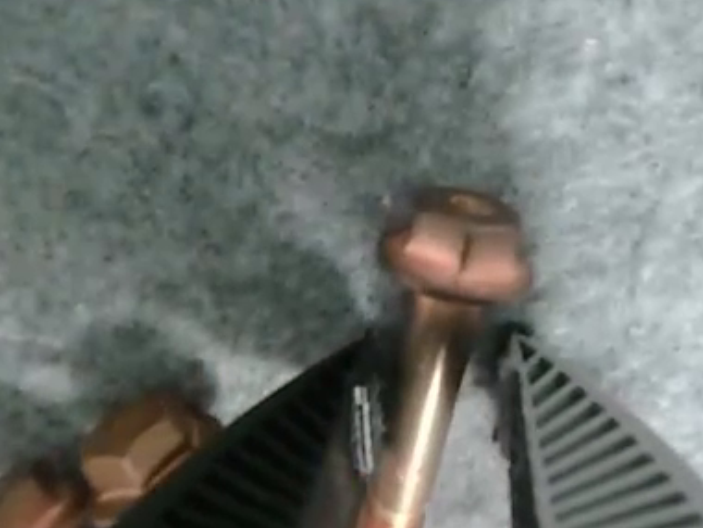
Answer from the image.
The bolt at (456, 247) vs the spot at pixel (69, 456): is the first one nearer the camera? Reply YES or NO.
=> YES
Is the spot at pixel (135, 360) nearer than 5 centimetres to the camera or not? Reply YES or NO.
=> NO
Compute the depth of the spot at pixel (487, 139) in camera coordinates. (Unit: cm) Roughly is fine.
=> 10 centimetres.
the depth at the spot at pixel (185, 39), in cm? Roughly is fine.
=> About 10 centimetres.
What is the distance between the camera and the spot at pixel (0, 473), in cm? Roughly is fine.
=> 12 centimetres or so.
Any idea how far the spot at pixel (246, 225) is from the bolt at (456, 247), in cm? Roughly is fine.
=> Roughly 3 centimetres in a straight line.
